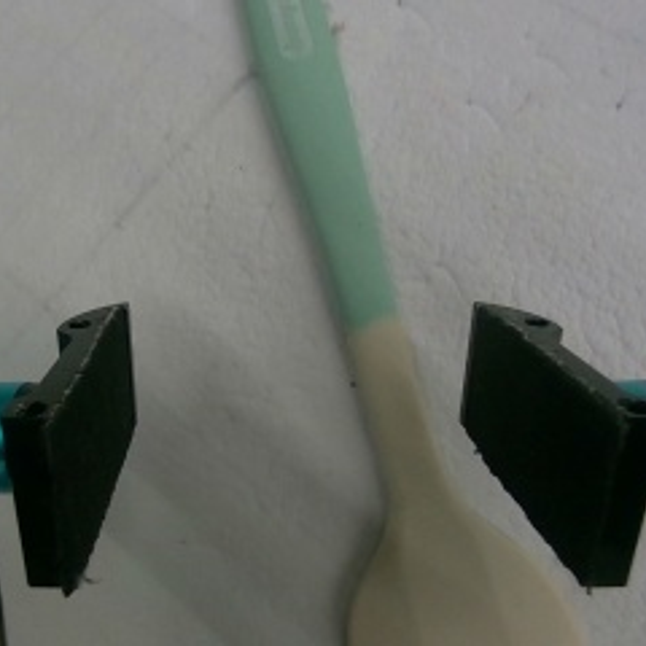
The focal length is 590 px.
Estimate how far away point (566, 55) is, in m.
0.132
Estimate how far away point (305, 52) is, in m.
0.133
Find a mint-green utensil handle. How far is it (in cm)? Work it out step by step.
Location: (297, 57)
Endpoints: (295, 167), (358, 150)
Size in pixels = sqrt((358 - 295)^2 + (167 - 150)^2) = 65 px
True size: about 1.4 cm
Distance from the camera = focal length * true size / size in pixels = 590 * 1.4 / 65 = 12.7 cm
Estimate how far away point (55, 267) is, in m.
0.131
